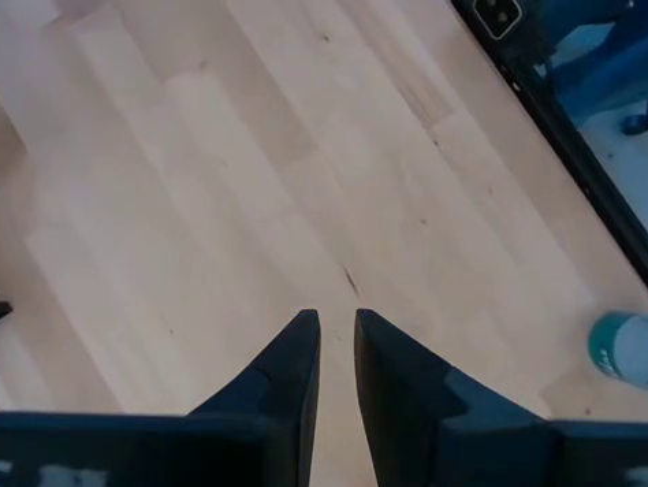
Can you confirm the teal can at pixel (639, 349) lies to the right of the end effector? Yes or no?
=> yes
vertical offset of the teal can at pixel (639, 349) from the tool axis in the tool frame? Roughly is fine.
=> Moving 15 cm down aligns it.
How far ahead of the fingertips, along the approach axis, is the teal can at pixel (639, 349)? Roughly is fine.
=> 23 cm from the fingertips.
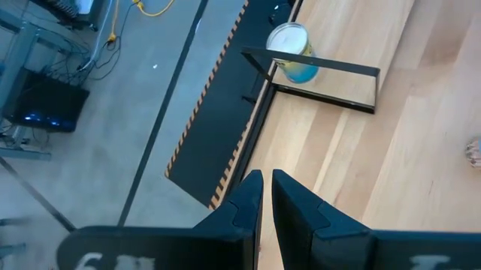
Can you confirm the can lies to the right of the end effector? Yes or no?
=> yes
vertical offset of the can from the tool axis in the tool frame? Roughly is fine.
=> Moving 7 cm up aligns it.
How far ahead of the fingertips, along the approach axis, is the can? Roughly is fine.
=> 33 cm from the fingertips.
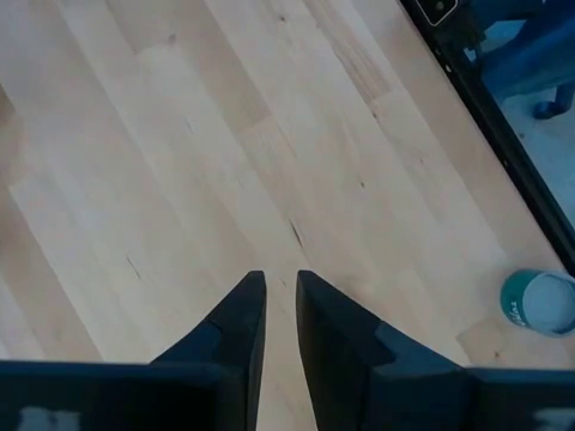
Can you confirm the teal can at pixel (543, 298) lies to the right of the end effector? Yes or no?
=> yes
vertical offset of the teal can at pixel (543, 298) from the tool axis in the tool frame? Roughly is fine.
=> Moving 15 cm down aligns it.
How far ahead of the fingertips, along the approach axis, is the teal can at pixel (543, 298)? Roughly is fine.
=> 24 cm from the fingertips.
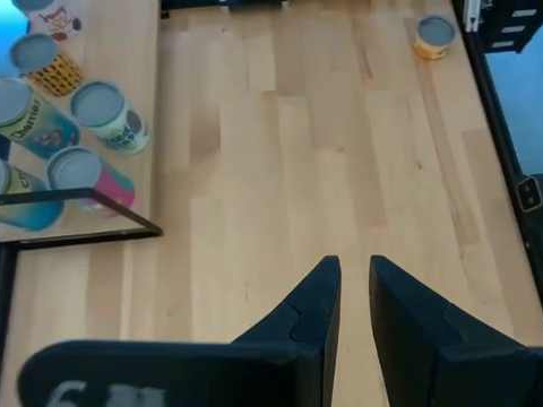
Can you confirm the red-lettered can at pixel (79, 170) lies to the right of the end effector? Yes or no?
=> no
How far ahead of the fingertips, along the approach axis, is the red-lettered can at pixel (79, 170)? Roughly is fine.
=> 30 cm from the fingertips.
